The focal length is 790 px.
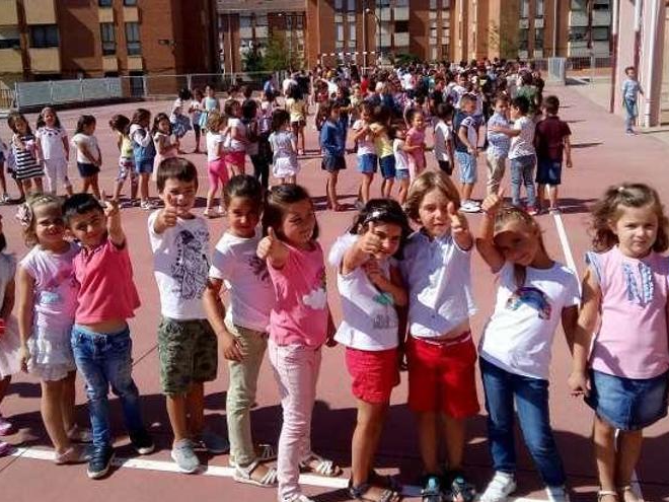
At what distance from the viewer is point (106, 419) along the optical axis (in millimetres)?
4191

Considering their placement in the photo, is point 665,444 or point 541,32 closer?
point 665,444

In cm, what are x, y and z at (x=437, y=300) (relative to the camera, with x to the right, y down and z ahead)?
(47, 23, 358)

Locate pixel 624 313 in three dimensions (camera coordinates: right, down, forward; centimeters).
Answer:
(127, 28, 345)

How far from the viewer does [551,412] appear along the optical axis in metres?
4.72

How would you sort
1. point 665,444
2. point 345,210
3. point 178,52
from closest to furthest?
point 665,444 → point 345,210 → point 178,52

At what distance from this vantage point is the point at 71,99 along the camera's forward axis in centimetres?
4250

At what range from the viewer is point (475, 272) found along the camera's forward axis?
25.8ft

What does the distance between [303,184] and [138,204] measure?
3.06m

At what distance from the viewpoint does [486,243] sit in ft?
11.5

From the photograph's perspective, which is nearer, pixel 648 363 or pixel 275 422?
pixel 648 363

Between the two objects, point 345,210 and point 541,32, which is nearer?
point 345,210

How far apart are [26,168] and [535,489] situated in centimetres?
1019

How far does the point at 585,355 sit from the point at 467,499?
2.98 ft

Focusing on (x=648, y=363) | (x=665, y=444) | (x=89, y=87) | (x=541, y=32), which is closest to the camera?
(x=648, y=363)

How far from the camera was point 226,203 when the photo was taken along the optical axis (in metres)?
3.76

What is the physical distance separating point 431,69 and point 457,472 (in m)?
35.6

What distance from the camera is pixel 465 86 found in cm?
2085

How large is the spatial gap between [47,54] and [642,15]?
47503 mm

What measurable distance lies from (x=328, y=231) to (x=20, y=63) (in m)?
54.7

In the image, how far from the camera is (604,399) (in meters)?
3.54

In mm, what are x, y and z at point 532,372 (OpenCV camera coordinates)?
(896, 550, 3559)

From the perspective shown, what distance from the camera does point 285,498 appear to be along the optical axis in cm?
376
